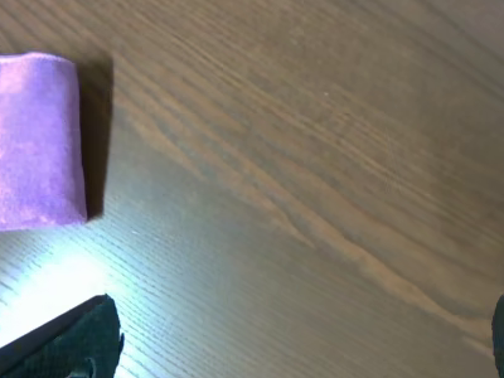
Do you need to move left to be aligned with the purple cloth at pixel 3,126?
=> Yes.
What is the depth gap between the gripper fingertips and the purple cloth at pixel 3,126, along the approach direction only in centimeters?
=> The remaining forward travel before the fingers are even with the purple cloth at pixel 3,126 is 21.0 centimetres.
